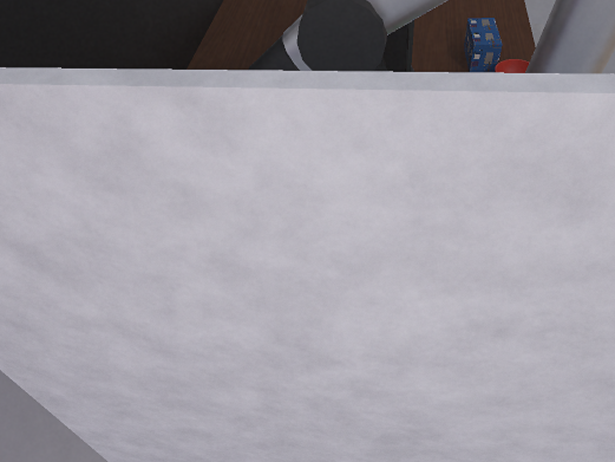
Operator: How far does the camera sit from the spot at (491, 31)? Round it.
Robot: 117 centimetres
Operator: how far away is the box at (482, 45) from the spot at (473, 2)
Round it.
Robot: 35 centimetres
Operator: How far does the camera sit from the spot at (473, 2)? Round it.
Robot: 141 centimetres
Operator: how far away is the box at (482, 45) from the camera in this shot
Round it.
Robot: 114 centimetres
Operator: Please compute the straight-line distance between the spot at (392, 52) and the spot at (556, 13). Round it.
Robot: 51 centimetres
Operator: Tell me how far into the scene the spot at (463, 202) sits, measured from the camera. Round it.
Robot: 38 centimetres
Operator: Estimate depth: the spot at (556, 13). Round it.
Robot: 54 centimetres
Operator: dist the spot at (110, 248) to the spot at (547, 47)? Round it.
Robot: 49 centimetres
